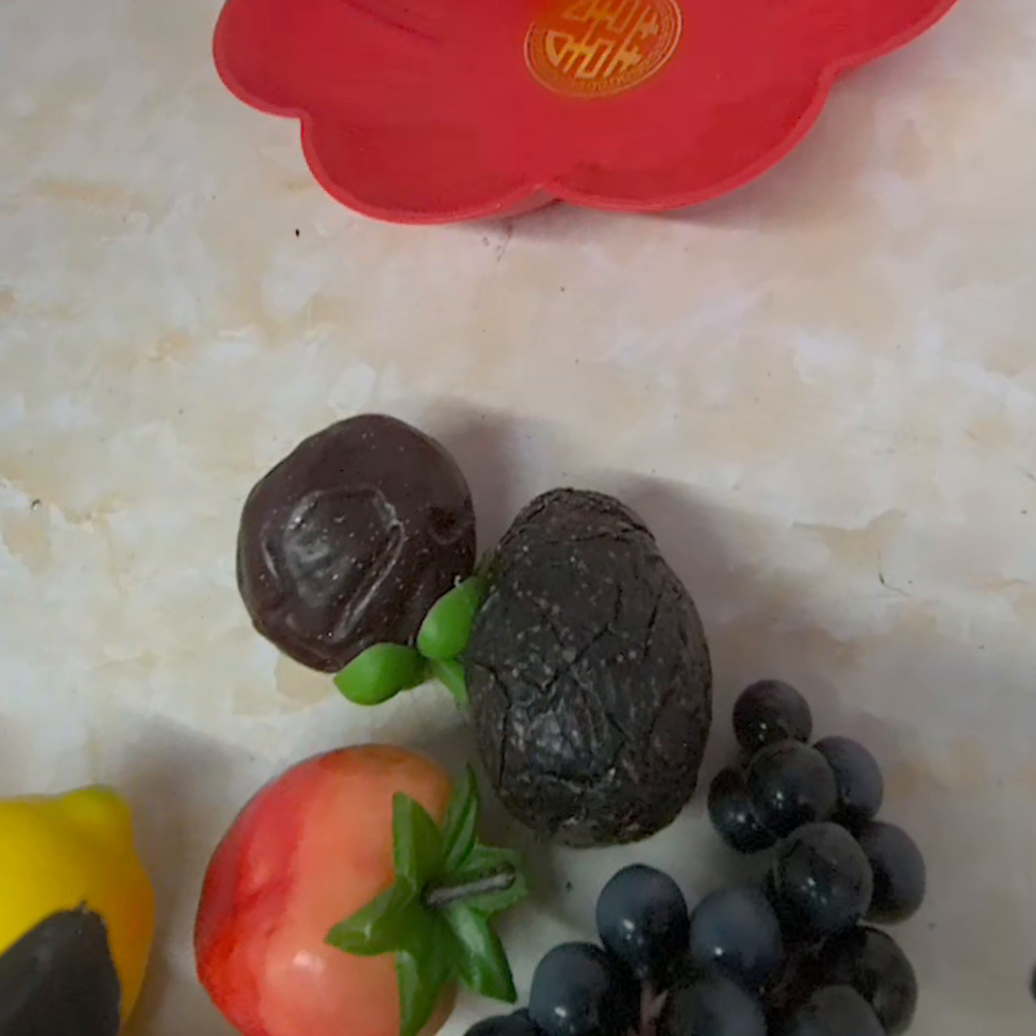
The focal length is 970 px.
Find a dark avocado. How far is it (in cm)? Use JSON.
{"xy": [583, 658], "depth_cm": 20.1}
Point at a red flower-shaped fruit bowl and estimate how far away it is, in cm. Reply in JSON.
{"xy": [477, 91], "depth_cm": 36.6}
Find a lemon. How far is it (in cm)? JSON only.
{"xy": [5, 861], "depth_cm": 20.7}
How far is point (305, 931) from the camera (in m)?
0.193
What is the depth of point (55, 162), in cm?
39.8
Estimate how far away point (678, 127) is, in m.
0.336
